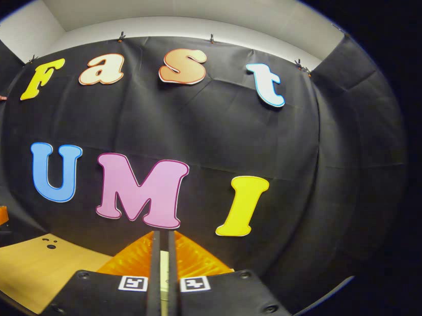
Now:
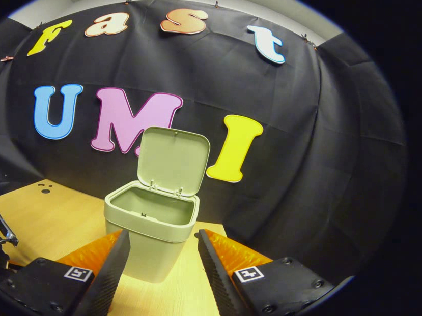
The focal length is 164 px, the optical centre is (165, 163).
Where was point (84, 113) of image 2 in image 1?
[86, 180]
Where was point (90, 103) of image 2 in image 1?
[91, 169]
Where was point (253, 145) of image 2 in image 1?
[260, 200]
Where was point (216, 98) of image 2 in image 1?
[222, 160]
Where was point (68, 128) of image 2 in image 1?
[70, 193]
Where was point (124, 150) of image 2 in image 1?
[132, 217]
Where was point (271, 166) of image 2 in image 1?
[278, 215]
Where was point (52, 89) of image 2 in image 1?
[50, 147]
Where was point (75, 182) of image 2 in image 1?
[82, 241]
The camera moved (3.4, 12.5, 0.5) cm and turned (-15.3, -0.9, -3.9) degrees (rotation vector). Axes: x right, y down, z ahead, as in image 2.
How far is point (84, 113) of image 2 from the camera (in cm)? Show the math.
Match in image 1: (86, 180)
Lens distortion: too large to triangulate
Depth: about 61.8 cm
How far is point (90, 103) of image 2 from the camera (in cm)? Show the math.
Match in image 1: (91, 169)
Lens distortion: too large to triangulate
Depth: about 59.9 cm
